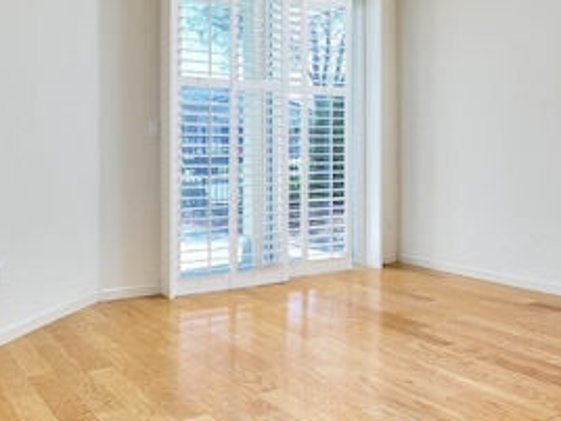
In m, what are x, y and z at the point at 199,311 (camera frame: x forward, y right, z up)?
(4.30, -0.49, -0.62)

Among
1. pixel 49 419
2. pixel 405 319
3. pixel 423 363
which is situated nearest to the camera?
pixel 49 419

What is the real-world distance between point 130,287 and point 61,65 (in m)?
1.57

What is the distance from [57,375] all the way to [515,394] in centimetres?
203

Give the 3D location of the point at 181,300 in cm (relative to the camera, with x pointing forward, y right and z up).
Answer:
(459, -65, -59)

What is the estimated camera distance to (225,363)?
3287 mm

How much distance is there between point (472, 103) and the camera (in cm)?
504

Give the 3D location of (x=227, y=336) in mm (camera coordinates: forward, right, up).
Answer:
(3739, -280, -674)

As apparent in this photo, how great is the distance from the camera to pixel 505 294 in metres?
4.59

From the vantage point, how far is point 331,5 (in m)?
5.38

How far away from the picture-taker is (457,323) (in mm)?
3904

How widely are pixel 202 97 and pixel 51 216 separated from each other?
1.31 meters

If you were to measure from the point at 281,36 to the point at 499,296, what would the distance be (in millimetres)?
2464

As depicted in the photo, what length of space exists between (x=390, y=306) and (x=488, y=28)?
2.25 m

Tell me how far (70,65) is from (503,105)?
303cm

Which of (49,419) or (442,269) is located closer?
(49,419)

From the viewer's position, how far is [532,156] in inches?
181

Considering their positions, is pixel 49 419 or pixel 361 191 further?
pixel 361 191

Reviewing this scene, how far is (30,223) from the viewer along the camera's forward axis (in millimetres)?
3806

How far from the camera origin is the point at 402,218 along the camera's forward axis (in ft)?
19.2

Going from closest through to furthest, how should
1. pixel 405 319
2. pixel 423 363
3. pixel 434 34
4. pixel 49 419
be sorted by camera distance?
pixel 49 419 → pixel 423 363 → pixel 405 319 → pixel 434 34

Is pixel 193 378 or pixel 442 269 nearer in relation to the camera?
pixel 193 378

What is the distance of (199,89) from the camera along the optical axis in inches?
182
